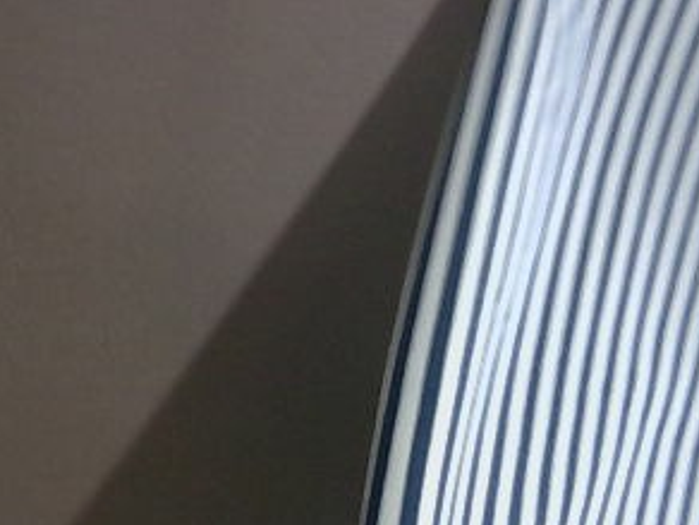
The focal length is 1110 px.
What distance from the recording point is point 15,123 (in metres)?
0.216

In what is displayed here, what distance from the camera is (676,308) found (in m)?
0.245

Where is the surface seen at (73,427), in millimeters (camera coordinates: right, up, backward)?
(-54, -32, -214)

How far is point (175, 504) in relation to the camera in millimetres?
217

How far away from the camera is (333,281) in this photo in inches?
9.03

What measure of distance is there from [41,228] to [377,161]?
70mm

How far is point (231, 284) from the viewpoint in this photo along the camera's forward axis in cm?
22.5

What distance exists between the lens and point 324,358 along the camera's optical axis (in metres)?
0.227

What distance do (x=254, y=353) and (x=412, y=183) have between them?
4.9 centimetres

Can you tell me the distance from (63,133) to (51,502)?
0.238 ft

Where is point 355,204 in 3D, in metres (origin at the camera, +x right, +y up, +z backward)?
(0.001, 0.012, -0.232)

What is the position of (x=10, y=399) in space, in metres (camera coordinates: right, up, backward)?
(-0.066, -0.026, -0.211)

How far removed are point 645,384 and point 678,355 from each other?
0.010 m

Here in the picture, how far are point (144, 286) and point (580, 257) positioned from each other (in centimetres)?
9.1

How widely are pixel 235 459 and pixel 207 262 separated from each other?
0.040 meters

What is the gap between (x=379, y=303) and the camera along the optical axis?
0.231m

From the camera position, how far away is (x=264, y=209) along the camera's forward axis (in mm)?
228

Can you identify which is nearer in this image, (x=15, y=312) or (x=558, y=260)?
(x=15, y=312)

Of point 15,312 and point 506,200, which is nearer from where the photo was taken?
point 15,312

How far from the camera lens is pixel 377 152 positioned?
0.235 meters

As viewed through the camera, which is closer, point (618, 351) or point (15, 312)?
point (15, 312)
